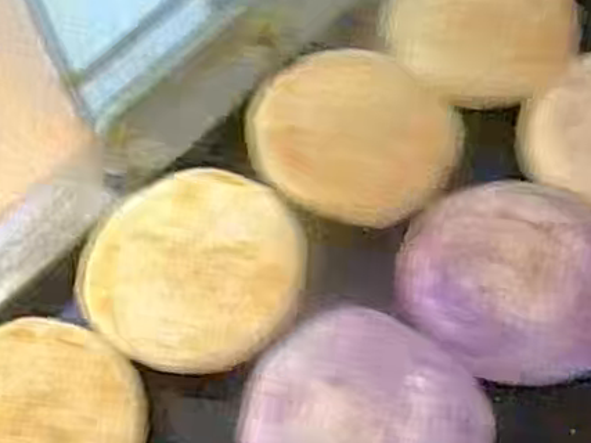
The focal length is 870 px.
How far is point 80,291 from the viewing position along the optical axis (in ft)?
1.38

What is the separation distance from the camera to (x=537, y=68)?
47.5 centimetres

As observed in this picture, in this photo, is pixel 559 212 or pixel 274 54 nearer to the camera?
pixel 559 212

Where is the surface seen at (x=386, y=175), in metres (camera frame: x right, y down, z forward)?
(0.046, -0.022, 0.437)

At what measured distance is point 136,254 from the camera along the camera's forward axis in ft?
1.39

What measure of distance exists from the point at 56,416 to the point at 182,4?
245mm

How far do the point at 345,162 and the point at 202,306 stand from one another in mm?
102

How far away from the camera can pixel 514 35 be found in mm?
488

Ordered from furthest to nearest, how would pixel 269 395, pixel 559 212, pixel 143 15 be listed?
1. pixel 143 15
2. pixel 559 212
3. pixel 269 395

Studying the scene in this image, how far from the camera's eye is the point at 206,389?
0.42 meters

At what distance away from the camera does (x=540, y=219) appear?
0.43 meters

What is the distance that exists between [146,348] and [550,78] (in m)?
0.25

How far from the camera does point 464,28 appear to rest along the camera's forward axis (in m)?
0.49

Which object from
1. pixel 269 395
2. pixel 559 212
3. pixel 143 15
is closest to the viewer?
pixel 269 395

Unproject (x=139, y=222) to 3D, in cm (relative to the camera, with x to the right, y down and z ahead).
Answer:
(-7.7, 0.1, 43.3)

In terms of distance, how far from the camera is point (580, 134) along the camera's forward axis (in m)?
0.45

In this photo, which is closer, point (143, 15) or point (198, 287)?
point (198, 287)

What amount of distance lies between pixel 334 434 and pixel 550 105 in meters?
0.21

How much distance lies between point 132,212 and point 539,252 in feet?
0.66

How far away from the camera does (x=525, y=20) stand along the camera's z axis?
0.49 meters

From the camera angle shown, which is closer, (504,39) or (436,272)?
(436,272)

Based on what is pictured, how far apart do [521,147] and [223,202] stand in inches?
6.22

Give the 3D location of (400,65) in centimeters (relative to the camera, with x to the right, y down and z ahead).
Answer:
(5.6, -8.2, 47.7)
